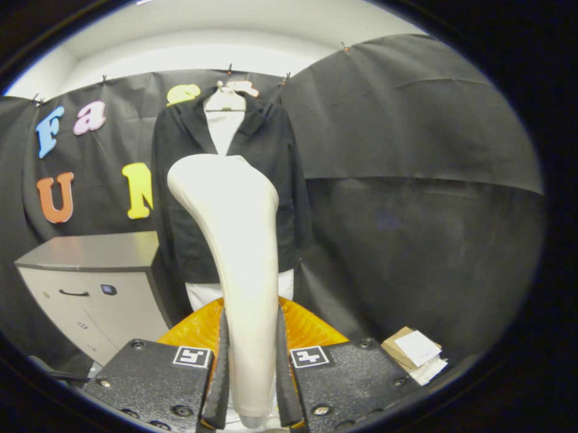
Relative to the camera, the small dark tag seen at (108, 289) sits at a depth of 33.6 cm.
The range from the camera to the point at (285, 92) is 99.8 cm.
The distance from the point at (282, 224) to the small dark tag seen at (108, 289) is 56.3 cm.
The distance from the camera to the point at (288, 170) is 53.5 cm.
